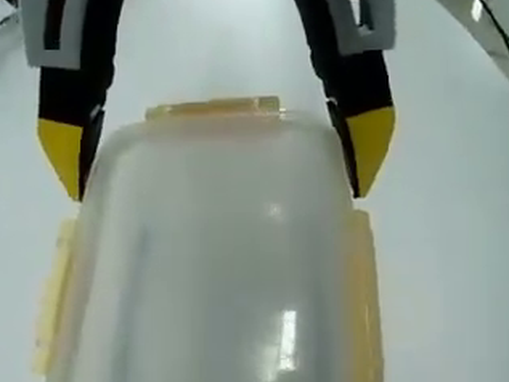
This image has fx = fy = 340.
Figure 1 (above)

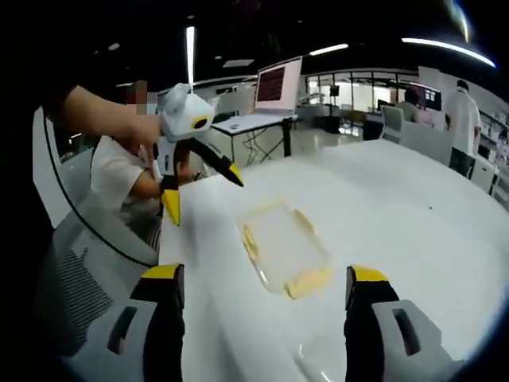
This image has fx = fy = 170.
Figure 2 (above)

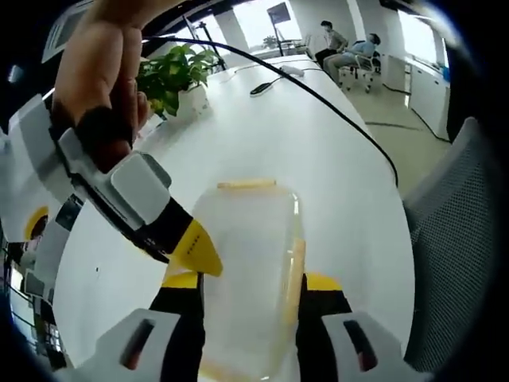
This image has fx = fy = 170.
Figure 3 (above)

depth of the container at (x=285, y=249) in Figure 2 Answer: 25.8 centimeters
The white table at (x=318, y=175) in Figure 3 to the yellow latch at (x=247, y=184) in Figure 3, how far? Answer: 11.4 centimeters
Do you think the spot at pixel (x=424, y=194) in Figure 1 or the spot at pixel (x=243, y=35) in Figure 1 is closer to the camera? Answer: the spot at pixel (x=424, y=194) in Figure 1
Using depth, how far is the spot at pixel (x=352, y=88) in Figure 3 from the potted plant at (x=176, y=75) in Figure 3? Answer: 319.3 centimeters
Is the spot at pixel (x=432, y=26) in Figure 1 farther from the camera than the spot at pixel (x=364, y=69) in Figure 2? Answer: no
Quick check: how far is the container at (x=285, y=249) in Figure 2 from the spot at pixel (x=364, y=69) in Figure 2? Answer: 602.3 centimeters
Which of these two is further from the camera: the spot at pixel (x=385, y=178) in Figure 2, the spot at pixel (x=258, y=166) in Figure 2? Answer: the spot at pixel (x=258, y=166) in Figure 2
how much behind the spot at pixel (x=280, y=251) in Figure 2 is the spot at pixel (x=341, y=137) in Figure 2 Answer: 364.3 centimeters
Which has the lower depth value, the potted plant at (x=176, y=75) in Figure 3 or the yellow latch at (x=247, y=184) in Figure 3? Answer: the yellow latch
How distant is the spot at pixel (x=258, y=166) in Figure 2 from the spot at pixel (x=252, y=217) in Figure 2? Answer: 27.5 centimeters
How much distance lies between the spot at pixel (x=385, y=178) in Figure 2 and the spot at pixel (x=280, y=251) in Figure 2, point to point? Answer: 41.5 centimeters
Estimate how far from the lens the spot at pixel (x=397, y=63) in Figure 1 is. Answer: 28.9 centimeters
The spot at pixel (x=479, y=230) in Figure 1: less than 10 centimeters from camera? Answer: no
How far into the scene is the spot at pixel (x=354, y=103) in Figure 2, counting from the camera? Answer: 412.8 centimeters
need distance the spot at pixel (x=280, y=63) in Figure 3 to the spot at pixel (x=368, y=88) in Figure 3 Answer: 249.7 centimeters
